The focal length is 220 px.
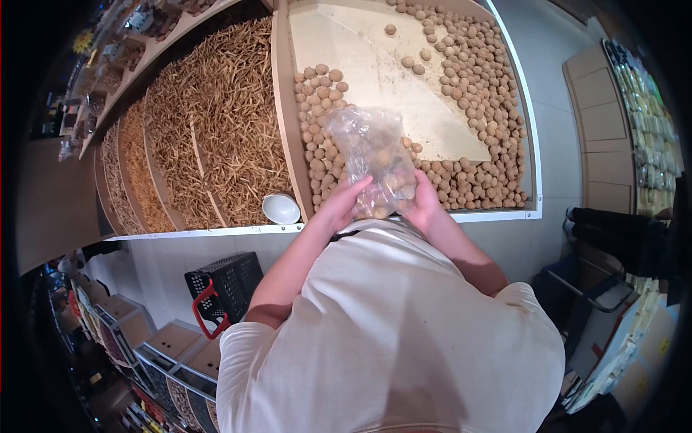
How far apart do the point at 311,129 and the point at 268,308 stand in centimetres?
45.3

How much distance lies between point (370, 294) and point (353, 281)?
0.040 meters

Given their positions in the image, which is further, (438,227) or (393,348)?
(438,227)

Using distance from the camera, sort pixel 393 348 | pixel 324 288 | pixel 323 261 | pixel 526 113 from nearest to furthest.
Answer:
pixel 393 348
pixel 324 288
pixel 323 261
pixel 526 113

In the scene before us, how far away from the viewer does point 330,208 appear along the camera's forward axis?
428 millimetres

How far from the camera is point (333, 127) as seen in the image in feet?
1.689

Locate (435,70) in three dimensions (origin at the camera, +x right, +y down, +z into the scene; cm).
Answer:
(22.6, -43.4, 47.3)

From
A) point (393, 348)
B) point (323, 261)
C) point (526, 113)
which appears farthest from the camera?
point (526, 113)

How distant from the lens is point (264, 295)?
1.286ft

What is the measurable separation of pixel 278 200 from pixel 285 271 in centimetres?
24.5

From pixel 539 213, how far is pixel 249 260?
1.646 meters

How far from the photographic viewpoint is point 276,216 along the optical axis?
1.965 feet

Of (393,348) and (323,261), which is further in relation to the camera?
(323,261)

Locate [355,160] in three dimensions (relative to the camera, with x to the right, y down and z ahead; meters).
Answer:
(0.002, -0.143, 0.467)

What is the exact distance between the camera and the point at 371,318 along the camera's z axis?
0.248 meters

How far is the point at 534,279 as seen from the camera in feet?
4.047

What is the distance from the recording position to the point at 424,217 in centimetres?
42.1

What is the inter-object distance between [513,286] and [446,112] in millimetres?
464

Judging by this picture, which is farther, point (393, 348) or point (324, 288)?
point (324, 288)

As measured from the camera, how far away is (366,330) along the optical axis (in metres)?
0.237

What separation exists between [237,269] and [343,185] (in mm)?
1143

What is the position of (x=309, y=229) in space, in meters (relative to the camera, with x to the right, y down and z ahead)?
(-0.087, 0.006, 0.425)

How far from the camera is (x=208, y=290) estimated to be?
35.80 inches
